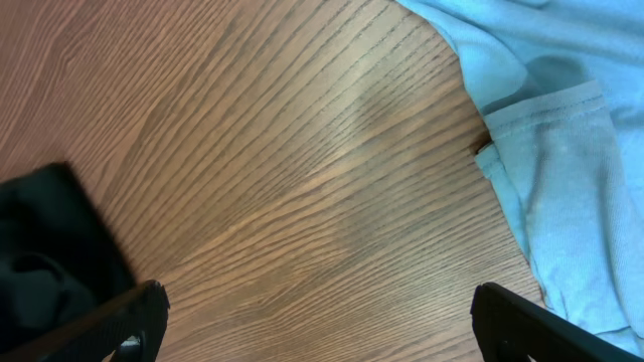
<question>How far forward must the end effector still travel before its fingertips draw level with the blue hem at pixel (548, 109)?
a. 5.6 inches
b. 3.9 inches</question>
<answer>b</answer>
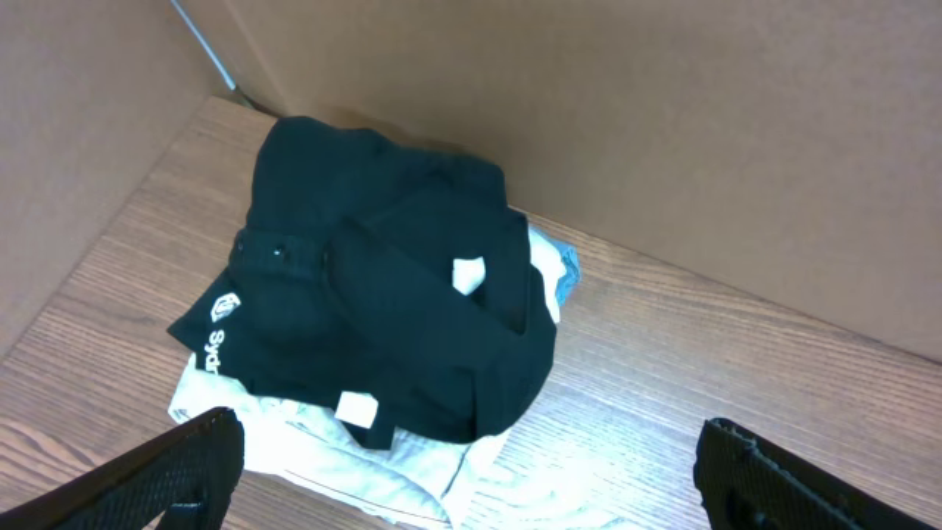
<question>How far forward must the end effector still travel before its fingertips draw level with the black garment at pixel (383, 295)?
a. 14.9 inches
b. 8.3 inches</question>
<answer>b</answer>
